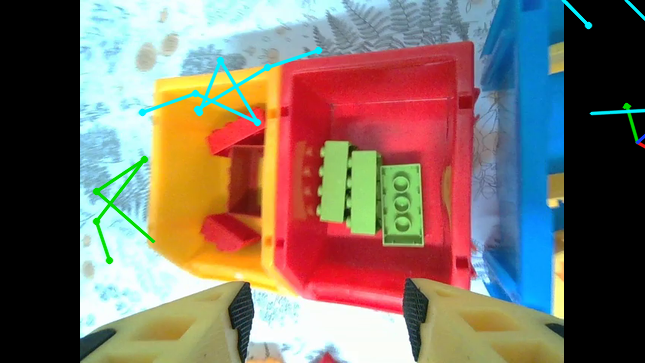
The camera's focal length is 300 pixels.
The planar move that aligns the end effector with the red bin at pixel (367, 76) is 2.9 centimetres right and 5.2 centimetres up.
